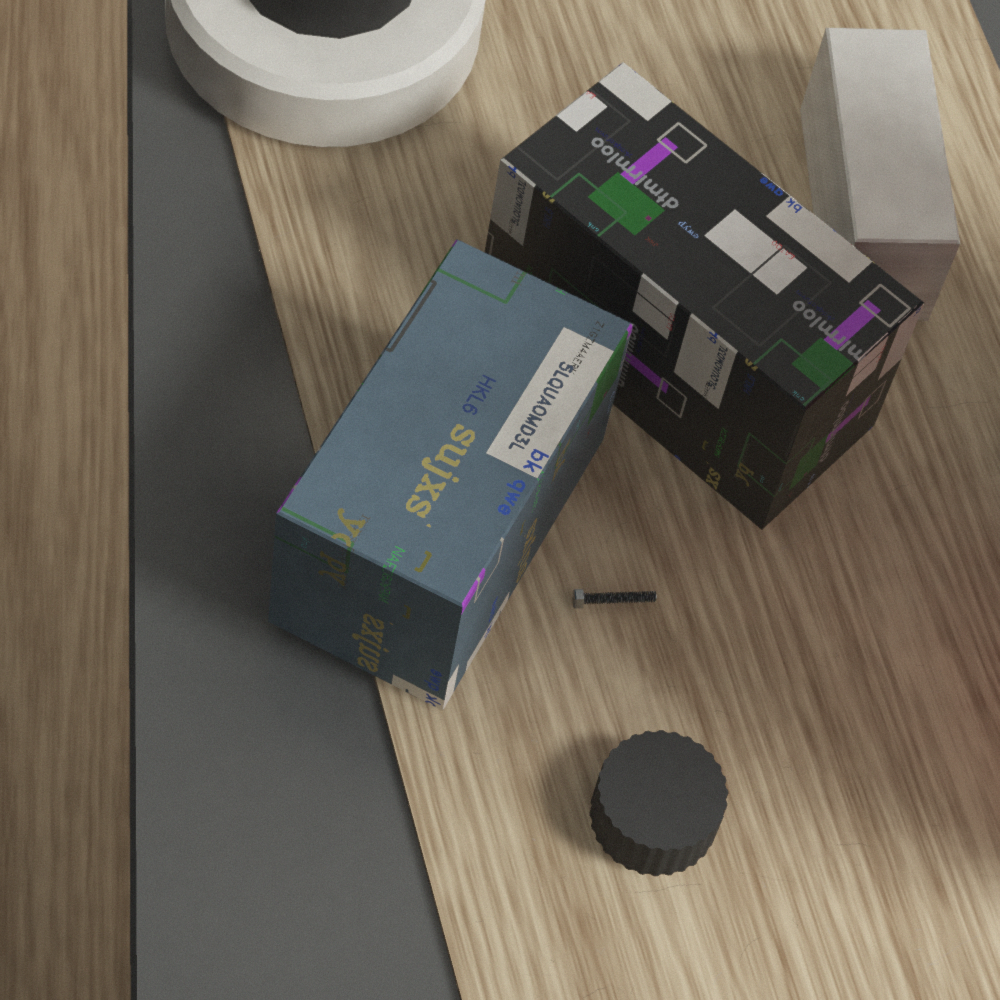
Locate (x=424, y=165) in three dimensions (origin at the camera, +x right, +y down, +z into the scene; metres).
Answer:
(-0.027, -0.120, 1.037)

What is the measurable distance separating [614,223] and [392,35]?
0.14 meters

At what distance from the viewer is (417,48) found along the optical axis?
1.02 metres

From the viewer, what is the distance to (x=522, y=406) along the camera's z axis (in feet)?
2.97

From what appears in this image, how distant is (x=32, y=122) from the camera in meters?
1.84

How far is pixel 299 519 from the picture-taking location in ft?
2.87

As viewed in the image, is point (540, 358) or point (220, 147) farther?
point (220, 147)

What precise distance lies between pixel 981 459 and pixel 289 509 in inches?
10.25

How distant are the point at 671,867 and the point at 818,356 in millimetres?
168

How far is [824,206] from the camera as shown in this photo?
3.364ft

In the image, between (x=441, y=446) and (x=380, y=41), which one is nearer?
(x=441, y=446)

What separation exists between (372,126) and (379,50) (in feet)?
0.09

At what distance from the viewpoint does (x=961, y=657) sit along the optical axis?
37.72 inches

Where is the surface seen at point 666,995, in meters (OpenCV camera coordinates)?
(0.051, 0.152, 0.888)

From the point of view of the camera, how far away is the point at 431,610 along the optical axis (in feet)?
2.88

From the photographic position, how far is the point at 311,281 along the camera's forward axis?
100.7 centimetres

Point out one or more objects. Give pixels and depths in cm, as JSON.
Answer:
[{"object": "box", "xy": [445, 473], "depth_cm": 88.9}, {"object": "bolt", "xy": [611, 597], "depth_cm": 95.1}]
